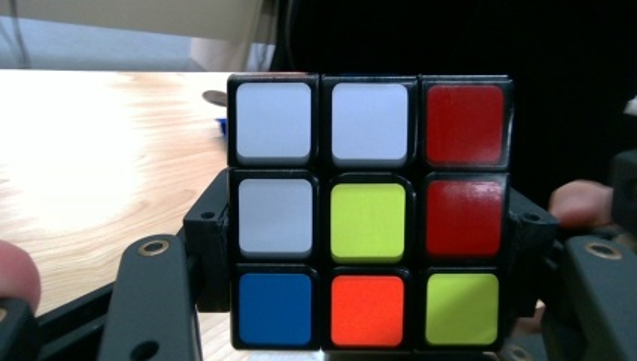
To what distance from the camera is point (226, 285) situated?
77 millimetres

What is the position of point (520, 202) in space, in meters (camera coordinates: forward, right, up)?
(0.082, 0.051, -0.006)

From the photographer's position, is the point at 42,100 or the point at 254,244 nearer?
the point at 254,244

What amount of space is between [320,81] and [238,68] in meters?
2.020

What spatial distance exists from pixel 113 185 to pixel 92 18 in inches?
54.56

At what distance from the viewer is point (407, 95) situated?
0.223 ft

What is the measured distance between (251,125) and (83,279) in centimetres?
20.1

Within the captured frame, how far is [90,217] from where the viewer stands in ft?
0.787

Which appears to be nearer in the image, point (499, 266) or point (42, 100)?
point (499, 266)

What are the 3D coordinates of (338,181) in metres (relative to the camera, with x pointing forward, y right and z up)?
(0.072, 0.005, 0.000)

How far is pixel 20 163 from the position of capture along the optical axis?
0.257 metres

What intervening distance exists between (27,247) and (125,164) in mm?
105

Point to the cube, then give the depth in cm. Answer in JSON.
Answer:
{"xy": [368, 218], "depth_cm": 7.2}

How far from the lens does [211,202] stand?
0.273ft

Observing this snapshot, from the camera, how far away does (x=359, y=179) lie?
71 millimetres

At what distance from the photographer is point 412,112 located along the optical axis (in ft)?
0.225

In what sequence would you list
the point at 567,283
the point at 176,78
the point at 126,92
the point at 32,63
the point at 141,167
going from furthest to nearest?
the point at 32,63 → the point at 176,78 → the point at 126,92 → the point at 141,167 → the point at 567,283

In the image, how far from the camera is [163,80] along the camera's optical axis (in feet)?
1.463
